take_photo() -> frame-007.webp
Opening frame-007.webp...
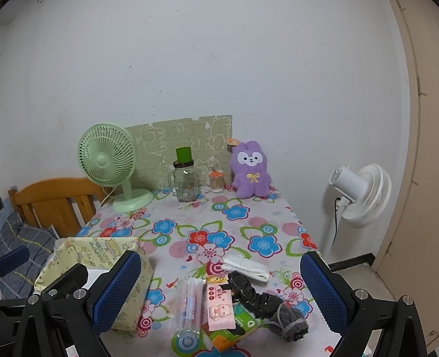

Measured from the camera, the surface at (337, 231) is 92.5 cm away.
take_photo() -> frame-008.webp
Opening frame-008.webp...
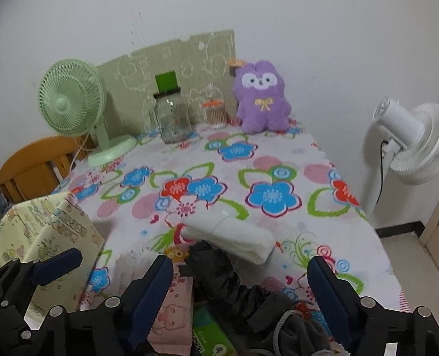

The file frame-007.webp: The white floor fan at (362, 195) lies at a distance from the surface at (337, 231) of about 40.4 cm.
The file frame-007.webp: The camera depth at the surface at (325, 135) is 74.0 cm.
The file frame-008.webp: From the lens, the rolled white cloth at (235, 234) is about 19.7 cm away.
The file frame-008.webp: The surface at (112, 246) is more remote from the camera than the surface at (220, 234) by 7.5 cm.
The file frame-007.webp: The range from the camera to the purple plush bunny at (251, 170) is 66.1 cm.
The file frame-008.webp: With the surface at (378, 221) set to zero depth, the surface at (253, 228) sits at -64.4 cm.
